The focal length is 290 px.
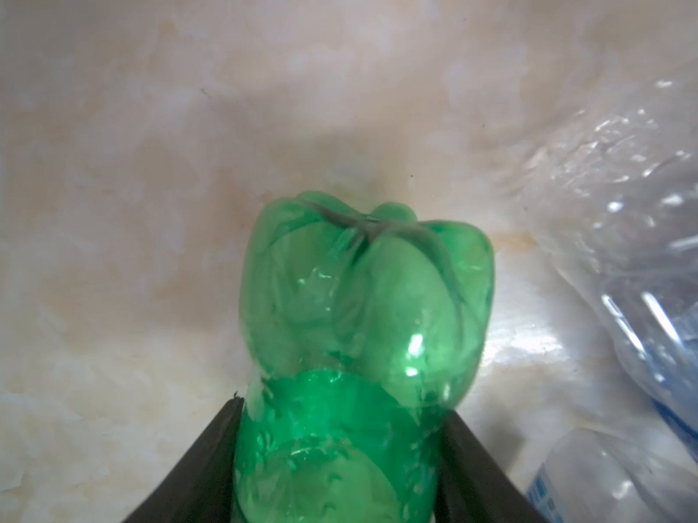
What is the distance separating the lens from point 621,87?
97mm

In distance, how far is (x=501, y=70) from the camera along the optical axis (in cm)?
9.7

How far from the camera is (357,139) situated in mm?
104

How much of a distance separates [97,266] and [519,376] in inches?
7.17

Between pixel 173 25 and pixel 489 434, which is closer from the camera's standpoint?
pixel 173 25

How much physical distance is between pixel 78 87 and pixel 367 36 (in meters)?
0.111

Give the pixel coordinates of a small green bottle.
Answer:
(360, 317)

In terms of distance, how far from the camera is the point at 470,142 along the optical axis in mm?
103

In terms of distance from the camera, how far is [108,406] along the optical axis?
0.139 meters

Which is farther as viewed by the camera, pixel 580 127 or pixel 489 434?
pixel 489 434

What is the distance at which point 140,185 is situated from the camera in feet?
0.367

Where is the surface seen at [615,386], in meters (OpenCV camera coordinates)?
(0.102, 0.045, 0.122)

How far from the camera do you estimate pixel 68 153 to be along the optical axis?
110mm

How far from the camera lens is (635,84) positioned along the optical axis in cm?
9.6

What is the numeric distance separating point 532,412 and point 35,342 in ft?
0.741

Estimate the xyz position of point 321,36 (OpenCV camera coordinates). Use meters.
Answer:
(-0.010, -0.072, 0.096)

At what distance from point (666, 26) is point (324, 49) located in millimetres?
105

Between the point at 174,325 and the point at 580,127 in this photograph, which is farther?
the point at 174,325
